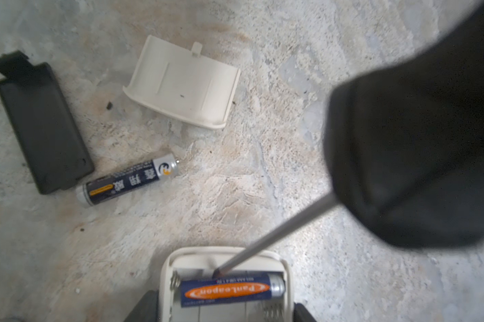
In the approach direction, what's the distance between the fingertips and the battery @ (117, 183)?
2.3 centimetres
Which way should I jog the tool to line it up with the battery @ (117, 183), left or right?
Left
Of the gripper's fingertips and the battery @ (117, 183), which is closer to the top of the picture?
The battery @ (117, 183)
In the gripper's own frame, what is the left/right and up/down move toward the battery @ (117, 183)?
Left 4.1 centimetres, then up 4.1 centimetres
